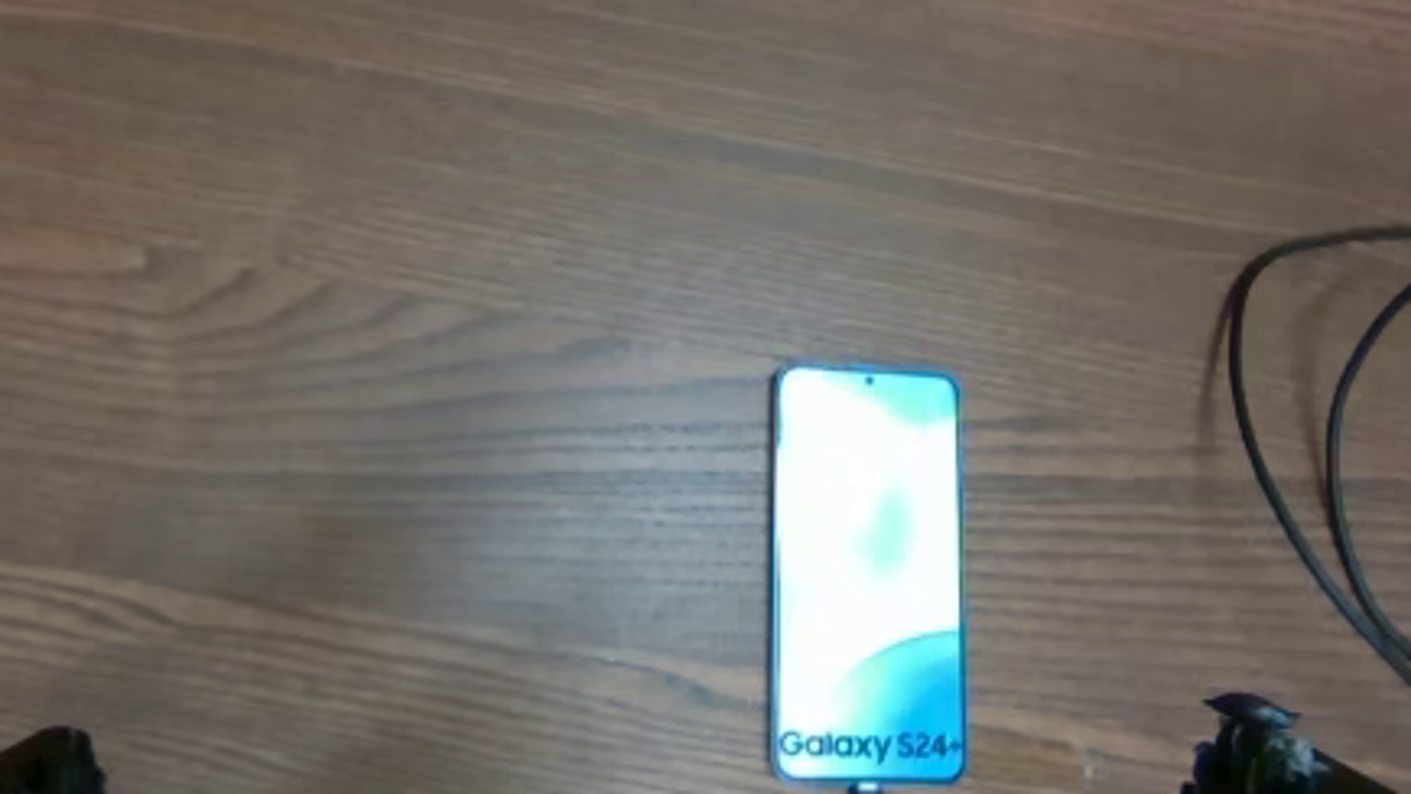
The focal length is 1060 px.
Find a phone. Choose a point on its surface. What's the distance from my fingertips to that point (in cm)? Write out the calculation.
Where the fingertips would meet: pixel (606, 786), depth ≈ 9.5 cm
Phone: pixel (869, 636), depth ≈ 40.0 cm
Forward = object depth − fingertip depth = 40.0 − 9.5 = 30.5 cm
Right of the fingertips ≈ 9.6 cm
Down from the fingertips ≈ 5.1 cm
Total distance = √(forward² + right² + down²) = √(30.5² + 9.6² + 5.1²) = 32.4 cm
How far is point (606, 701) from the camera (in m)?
0.39
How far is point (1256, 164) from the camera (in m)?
0.47
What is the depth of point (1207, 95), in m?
0.47
